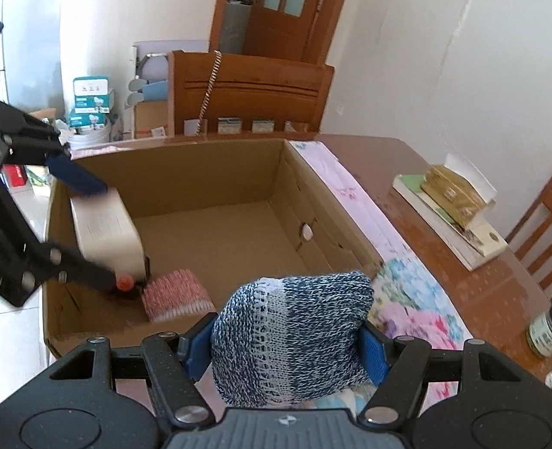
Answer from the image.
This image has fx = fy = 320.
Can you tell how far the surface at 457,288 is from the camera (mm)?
442 mm
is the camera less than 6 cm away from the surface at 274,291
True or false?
false
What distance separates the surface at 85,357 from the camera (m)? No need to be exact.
0.08 m
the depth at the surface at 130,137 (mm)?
1721 mm
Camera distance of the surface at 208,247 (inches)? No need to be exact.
15 in
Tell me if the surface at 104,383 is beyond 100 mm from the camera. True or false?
false
